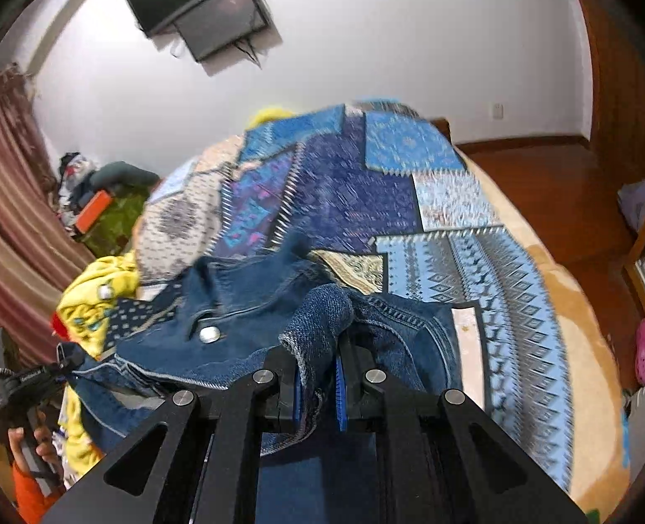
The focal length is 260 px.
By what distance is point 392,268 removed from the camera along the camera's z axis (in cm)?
29.7

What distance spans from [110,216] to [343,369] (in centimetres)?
165.9

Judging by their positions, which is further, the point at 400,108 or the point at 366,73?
the point at 366,73

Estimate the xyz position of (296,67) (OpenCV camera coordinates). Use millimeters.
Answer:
(-116, -925, 959)

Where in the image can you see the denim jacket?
(247, 304)

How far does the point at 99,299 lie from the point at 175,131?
46.72 inches

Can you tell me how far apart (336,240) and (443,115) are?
123.6 cm

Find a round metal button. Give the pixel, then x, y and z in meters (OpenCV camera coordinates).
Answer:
(209, 334), at (-0.109, 0.070, 0.224)

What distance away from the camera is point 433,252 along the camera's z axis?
292 millimetres

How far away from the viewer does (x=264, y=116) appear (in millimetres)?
1146

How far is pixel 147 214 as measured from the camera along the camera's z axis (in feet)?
1.650

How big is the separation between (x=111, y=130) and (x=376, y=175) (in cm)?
171.8

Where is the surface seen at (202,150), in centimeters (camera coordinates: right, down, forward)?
(-69.7, -65.1, 128.1)

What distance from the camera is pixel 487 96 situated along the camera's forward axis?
3.153 ft

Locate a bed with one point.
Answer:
(579, 363)

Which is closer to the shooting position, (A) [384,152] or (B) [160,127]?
(A) [384,152]

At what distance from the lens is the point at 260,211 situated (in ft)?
1.350

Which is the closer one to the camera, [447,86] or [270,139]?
[270,139]

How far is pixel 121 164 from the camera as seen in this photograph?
1.129m

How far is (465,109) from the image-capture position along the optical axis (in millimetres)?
1051
